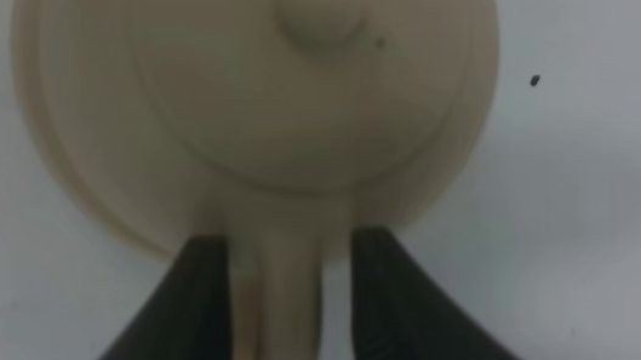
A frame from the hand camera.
Operator: what's the side-to-side gap from the fingers to the teapot
Answer in mm.
Robot: 4 millimetres right
Operator: How far must the jaws travel forward to reach the level of the teapot? Answer in mm.
Robot: 45 millimetres
